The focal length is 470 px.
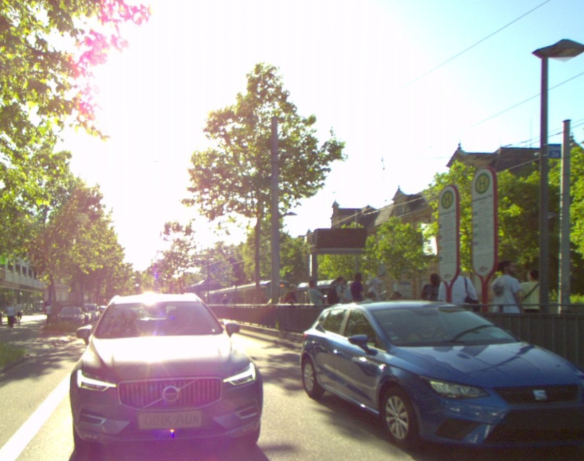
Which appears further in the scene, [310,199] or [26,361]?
[310,199]

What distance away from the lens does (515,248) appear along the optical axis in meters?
50.6

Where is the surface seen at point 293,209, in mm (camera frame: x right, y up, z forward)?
(-215, 962, 24481)

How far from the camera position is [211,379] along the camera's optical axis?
4113mm

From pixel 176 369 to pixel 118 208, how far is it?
26.8 meters

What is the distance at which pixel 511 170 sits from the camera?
6222 cm

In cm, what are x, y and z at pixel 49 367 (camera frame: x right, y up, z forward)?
(-633, -351, 1095)

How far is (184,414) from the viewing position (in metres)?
3.86

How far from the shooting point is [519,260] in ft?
164

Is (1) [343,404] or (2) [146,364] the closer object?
(2) [146,364]

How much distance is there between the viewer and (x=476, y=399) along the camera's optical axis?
4.74 metres

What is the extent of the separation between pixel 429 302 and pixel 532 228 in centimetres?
4422

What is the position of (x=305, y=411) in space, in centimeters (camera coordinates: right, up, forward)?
(17, -262, 686)

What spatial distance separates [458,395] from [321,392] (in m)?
2.18

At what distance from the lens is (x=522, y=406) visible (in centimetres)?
498

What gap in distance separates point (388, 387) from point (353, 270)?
57.4 meters

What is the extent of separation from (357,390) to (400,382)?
764mm

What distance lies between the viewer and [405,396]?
4963 millimetres

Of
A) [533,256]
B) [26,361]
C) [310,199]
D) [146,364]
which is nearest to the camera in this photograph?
[146,364]

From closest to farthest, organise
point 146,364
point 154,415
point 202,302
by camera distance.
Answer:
1. point 154,415
2. point 146,364
3. point 202,302

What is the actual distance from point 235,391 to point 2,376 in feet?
25.8

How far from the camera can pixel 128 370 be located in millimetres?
4080
